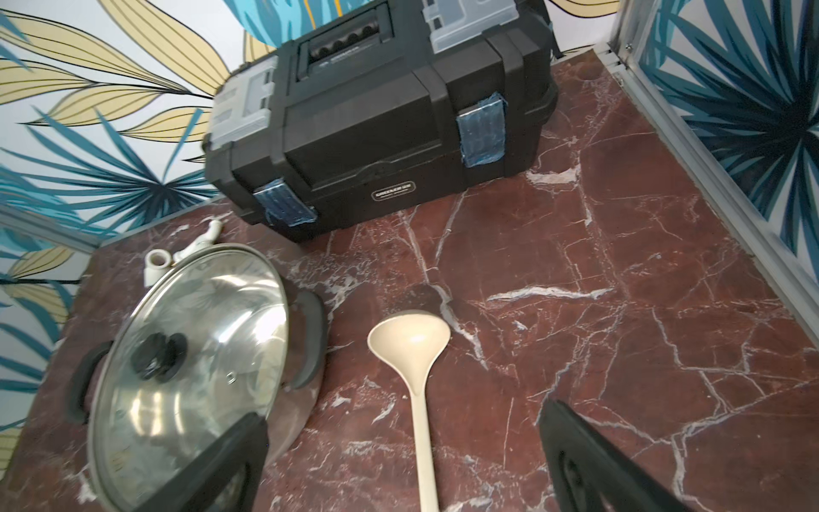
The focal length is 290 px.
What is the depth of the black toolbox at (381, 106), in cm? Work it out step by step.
Physical size ≈ 38.3 cm
Edge pixels: (205, 162), (550, 53)
Size in the image = √((550 - 205)² + (162 - 53)²) = 362 px
Distance = focal length · physical size / size in the image = 290 · 38.3 / 362 = 30.7 cm
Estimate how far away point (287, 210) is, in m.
0.38
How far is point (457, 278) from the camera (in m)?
0.37
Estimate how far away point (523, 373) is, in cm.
30.8
